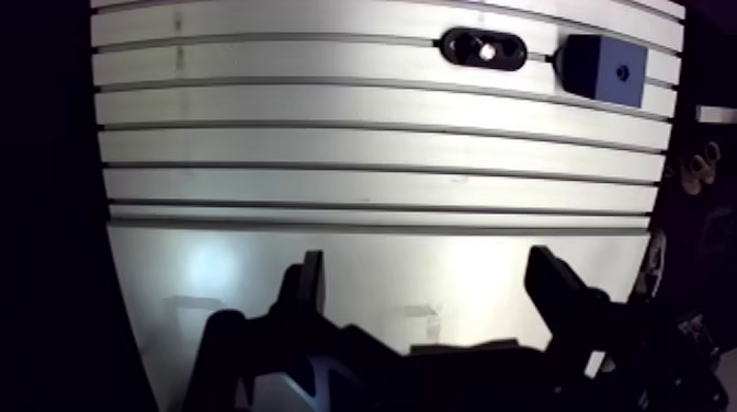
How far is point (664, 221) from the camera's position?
1.652 metres

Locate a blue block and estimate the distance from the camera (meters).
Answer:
(601, 68), 0.384 meters

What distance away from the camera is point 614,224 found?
539 mm

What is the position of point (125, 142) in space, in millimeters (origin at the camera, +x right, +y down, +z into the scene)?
(-284, -84, 467)

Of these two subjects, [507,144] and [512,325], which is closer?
[507,144]

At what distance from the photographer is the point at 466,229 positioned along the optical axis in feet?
1.736

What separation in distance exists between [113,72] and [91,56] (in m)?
0.043

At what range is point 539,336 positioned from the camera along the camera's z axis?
59.7 cm

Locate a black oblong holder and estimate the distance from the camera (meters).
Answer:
(484, 48), 0.397 meters

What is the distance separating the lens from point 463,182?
0.506 meters

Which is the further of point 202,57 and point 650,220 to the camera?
point 650,220

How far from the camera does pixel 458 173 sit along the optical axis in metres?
0.503

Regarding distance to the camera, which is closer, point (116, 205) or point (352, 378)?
point (352, 378)

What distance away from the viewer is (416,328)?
0.573 m

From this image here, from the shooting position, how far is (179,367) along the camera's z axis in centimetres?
58.9

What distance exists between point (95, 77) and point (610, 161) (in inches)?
26.94

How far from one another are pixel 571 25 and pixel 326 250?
1.389ft

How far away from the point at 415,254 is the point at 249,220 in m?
0.212

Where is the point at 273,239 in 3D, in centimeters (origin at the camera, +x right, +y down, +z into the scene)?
(-9.6, 3.6, 50.9)
